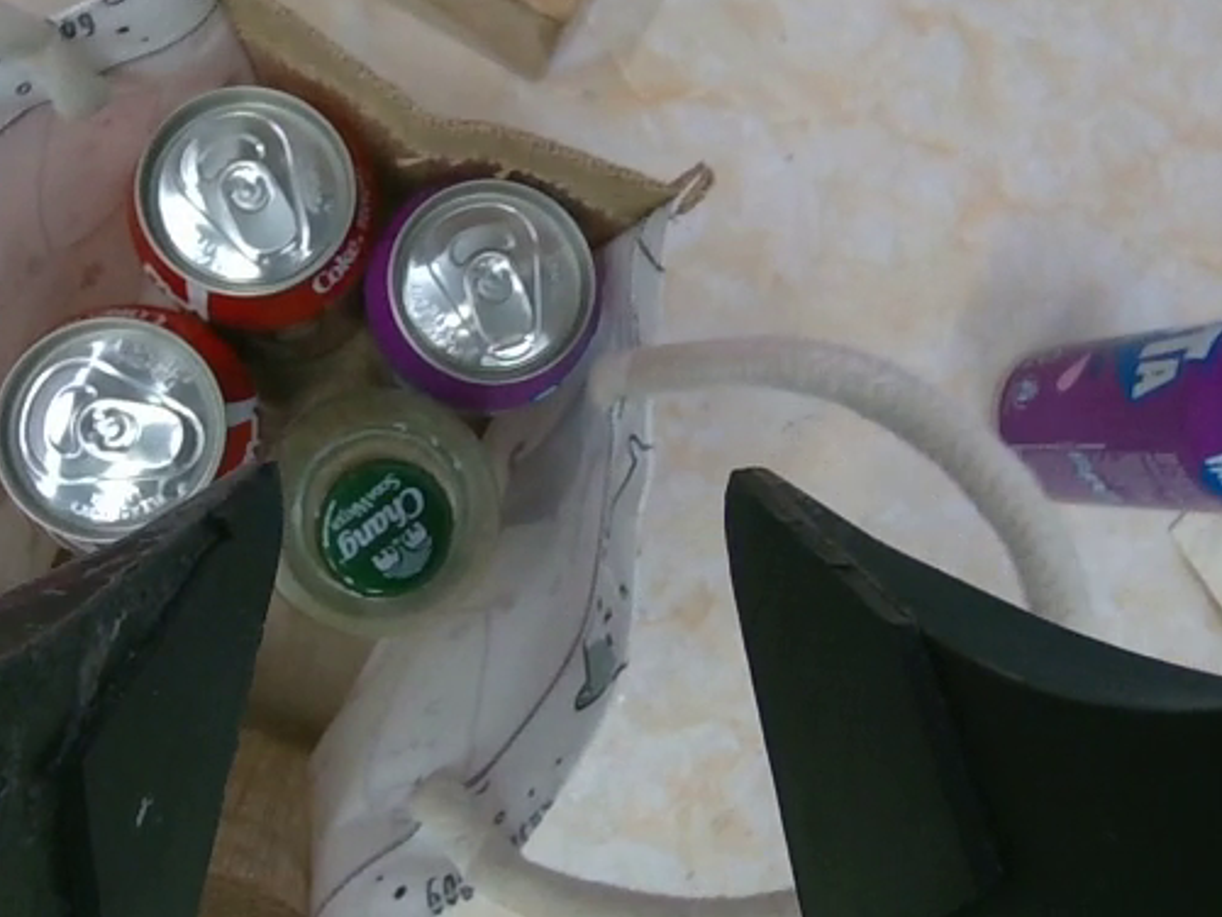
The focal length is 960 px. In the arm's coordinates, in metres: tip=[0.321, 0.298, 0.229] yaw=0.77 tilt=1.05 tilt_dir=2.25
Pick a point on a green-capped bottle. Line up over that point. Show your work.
Green-capped bottle: at (391, 484)
Spot straight below the gripper: (455, 492)
Offset right in the picture ≈ -0.016 m
Offset up in the picture ≈ 0.001 m
Picture right, in the arm's axes = (cos(yaw), sin(yaw)) = (cos(0.77), sin(0.77)) = (0.718, 0.696)
Picture up, in the arm's axes = (-sin(yaw), cos(yaw)) = (-0.696, 0.718)
Move = offset right · picture right + offset up · picture up = -0.016 · (0.718, 0.696) + 0.001 · (-0.696, 0.718) = (-0.012, -0.010) m
Target = tip + move = (0.321, 0.298) + (-0.012, -0.010) = (0.309, 0.288) m
Distance to move = √((-0.012)² + (-0.010)²) = 0.016 m
Lined up to begin with (within 0.02 m)? 0.016 < 0.02, so yes
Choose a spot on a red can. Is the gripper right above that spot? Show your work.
Red can: at (250, 220)
Spot straight below the gripper: (455, 492)
Offset right in the picture ≈ -0.051 m
Offset up in the picture ≈ 0.066 m
Picture right, in the arm's axes = (cos(yaw), sin(yaw)) = (cos(0.77), sin(0.77)) = (0.718, 0.696)
Picture up, in the arm's axes = (-sin(yaw), cos(yaw)) = (-0.696, 0.718)
Move = offset right · picture right + offset up · picture up = -0.051 · (0.718, 0.696) + 0.066 · (-0.696, 0.718) = (-0.083, 0.012) m
Target = tip + move = (0.321, 0.298) + (-0.083, 0.012) = (0.238, 0.310) m
Distance to move = √((-0.083)² + 0.012²) = 0.084 m
Lined up (within 0.02 m)? 0.084 ≥ 0.02, so no
